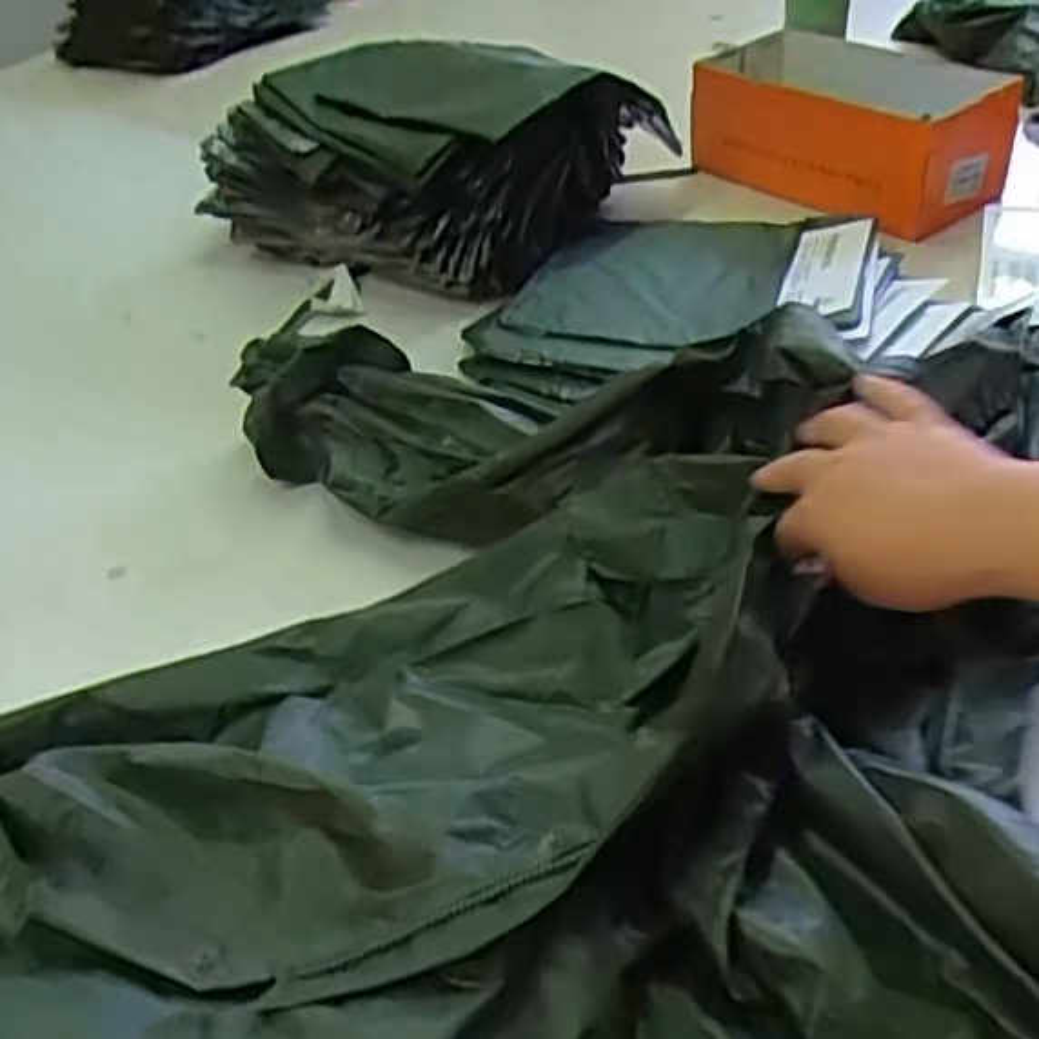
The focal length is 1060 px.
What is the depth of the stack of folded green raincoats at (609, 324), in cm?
93.5
